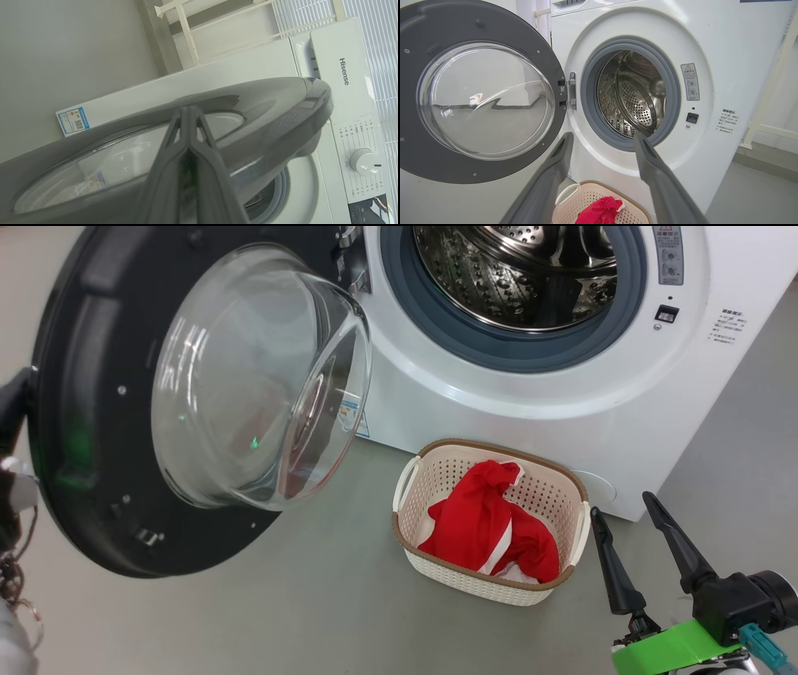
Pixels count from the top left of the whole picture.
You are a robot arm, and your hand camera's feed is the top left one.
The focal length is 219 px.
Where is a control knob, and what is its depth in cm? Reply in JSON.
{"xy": [362, 160], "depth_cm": 44.8}
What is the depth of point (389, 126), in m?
1.296
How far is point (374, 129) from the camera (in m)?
0.444
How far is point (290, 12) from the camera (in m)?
1.252
